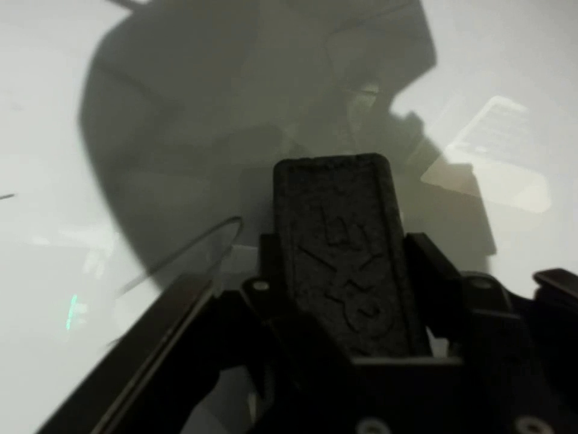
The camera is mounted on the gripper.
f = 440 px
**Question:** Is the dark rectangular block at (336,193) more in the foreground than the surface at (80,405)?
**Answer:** No.

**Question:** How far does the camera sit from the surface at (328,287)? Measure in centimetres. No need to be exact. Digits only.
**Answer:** 14

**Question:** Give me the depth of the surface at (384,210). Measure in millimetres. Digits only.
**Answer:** 158

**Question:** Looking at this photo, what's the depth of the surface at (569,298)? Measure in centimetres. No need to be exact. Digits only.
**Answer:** 12

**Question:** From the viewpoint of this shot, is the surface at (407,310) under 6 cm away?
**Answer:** No.

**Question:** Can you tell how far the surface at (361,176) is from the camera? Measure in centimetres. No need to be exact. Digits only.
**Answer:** 17

